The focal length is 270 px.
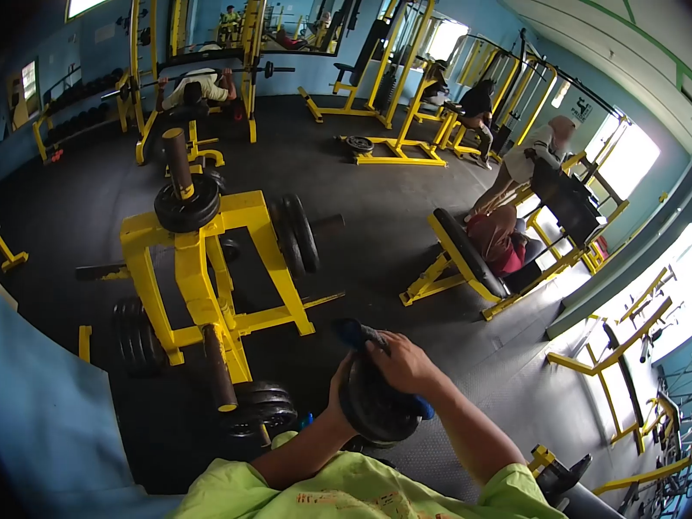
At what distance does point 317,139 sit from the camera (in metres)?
2.55

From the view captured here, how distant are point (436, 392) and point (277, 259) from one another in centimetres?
59.6

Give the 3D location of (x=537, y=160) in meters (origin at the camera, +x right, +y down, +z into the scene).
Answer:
(1.545, -0.823, 1.648)

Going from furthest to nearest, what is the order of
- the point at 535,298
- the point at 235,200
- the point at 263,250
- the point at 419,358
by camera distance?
1. the point at 535,298
2. the point at 263,250
3. the point at 235,200
4. the point at 419,358

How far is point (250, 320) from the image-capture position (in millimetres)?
1078

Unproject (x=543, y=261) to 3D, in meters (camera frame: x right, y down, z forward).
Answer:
(2.179, 0.012, 2.366)

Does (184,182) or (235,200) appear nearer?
(184,182)

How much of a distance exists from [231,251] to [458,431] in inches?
47.16

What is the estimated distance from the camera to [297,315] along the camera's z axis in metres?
1.13

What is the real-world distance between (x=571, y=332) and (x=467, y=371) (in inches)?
64.19

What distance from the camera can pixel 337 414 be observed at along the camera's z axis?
331 mm

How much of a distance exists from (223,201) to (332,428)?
524 millimetres

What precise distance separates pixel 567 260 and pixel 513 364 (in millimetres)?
980

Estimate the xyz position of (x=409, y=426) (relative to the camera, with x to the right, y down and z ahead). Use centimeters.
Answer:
(9.1, 25.0, 33.4)

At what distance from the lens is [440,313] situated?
173.9 centimetres

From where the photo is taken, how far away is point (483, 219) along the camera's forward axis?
4.473ft

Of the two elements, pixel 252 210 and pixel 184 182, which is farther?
pixel 252 210

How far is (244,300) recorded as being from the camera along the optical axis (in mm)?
1563

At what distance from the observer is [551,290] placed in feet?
7.27

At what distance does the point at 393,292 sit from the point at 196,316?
1489 mm

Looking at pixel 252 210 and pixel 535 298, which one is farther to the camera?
pixel 535 298

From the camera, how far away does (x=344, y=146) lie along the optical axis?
2.51 metres

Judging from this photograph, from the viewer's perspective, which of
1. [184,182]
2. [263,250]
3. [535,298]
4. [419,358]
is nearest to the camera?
[419,358]
